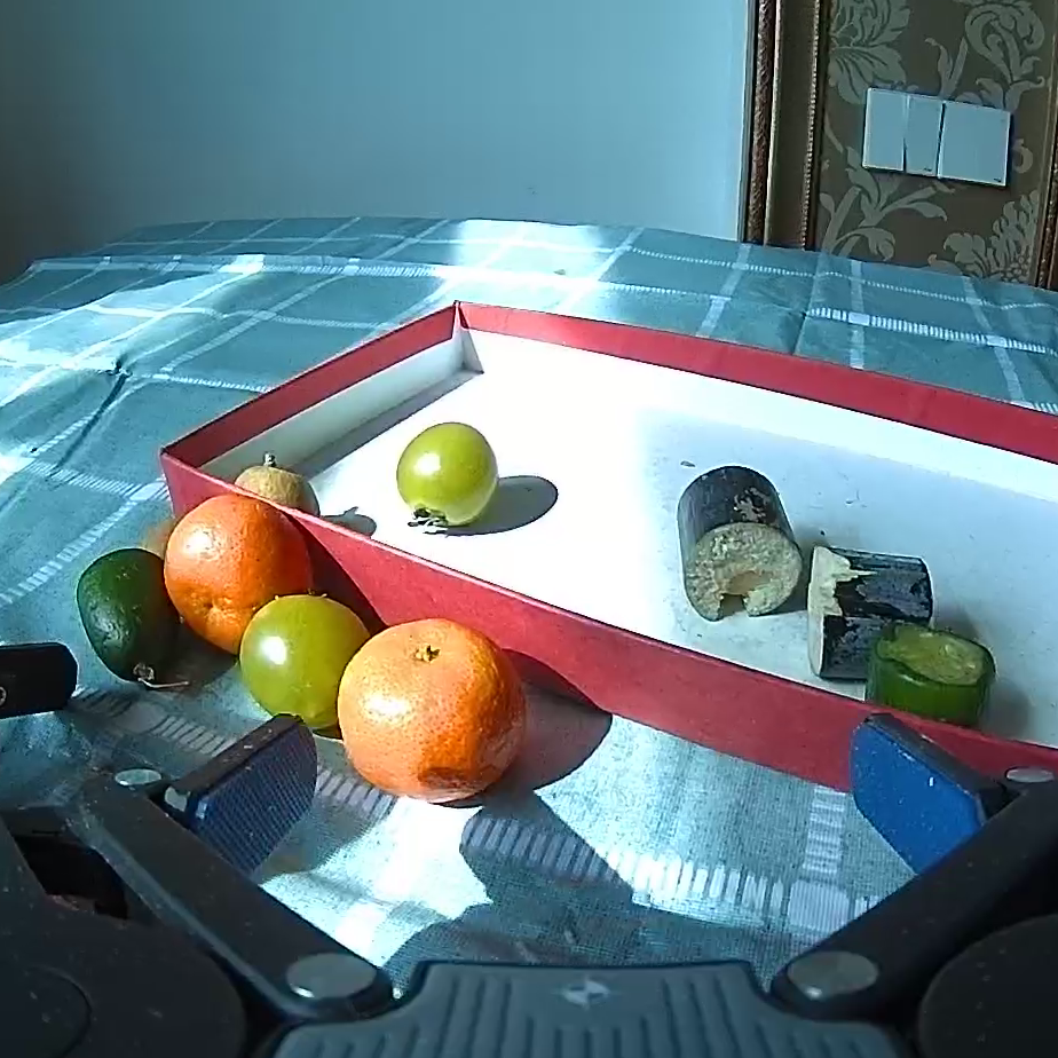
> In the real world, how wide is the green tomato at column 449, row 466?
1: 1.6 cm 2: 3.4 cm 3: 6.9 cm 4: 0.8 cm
2: 3.4 cm
